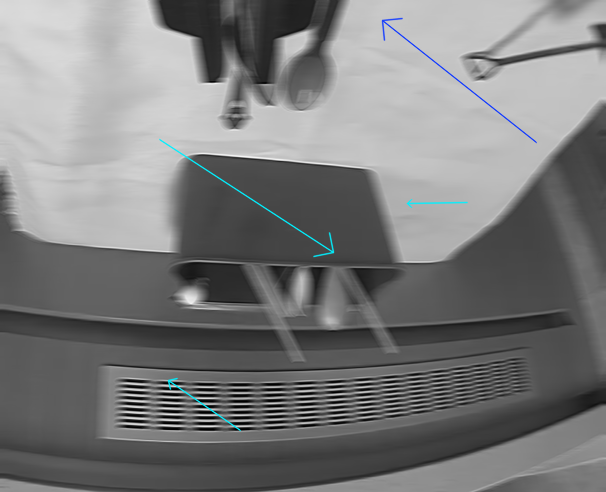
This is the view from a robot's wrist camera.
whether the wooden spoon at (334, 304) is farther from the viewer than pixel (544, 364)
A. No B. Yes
A
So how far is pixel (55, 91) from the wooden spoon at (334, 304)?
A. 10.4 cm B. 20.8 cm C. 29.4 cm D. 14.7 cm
C
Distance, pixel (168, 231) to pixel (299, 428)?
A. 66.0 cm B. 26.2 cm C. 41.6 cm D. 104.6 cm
B
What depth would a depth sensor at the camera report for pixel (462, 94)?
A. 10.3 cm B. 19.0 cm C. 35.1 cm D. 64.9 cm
C
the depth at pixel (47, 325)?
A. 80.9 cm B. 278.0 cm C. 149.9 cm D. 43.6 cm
D
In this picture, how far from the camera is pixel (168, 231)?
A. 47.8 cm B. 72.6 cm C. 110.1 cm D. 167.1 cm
A
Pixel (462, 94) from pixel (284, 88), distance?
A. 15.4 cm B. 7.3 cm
A
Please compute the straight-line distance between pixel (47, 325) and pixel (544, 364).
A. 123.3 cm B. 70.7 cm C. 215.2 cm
B
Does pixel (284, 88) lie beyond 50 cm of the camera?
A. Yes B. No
B
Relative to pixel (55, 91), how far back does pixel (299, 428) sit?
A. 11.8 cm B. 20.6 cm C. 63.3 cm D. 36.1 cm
B
